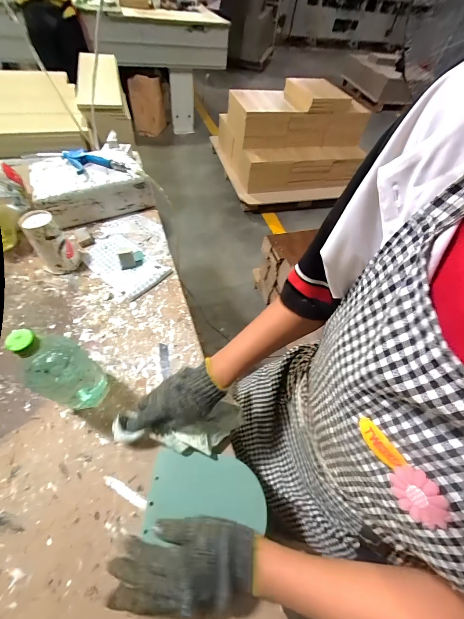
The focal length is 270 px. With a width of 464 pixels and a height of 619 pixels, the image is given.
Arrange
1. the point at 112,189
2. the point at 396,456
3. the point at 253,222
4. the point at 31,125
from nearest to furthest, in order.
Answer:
the point at 396,456, the point at 112,189, the point at 31,125, the point at 253,222

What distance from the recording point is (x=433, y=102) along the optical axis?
0.179 m

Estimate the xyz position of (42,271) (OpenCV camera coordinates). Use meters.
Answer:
(-0.474, -0.095, 0.675)

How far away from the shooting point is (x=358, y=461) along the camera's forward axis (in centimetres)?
24.7

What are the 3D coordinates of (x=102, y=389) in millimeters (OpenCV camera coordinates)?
(-225, 138, 467)

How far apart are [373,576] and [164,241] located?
73.0 centimetres

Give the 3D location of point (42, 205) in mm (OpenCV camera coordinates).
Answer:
(-498, -273, 710)

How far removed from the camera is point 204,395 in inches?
15.16

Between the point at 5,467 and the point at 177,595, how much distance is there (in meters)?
0.334

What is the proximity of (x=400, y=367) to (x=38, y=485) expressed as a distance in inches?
20.69

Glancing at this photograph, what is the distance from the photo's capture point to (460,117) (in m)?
0.163

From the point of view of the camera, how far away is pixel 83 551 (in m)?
0.374

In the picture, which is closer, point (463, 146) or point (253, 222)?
point (463, 146)

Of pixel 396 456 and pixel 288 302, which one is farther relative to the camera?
pixel 288 302

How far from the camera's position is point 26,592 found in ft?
1.146

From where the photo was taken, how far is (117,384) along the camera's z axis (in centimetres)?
50.7

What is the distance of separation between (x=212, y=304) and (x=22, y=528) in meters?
1.310

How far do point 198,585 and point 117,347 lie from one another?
15.48 inches

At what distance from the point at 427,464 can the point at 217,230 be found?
82.46 inches

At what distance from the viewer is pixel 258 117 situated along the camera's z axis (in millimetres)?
2324

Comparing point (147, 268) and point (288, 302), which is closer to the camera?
point (288, 302)

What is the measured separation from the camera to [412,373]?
0.580ft

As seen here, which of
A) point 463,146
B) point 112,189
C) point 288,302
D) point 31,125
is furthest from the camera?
point 31,125
